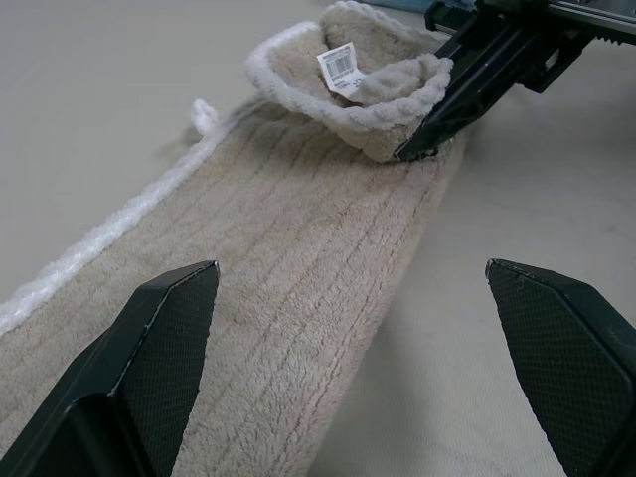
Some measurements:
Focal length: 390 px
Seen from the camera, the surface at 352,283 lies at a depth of 14.4 centimeters.
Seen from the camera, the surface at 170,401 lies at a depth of 7.1 centimeters.
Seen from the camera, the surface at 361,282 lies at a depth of 14.6 centimeters.
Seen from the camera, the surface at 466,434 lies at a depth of 12.0 centimeters.
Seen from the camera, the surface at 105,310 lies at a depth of 13.3 centimeters.
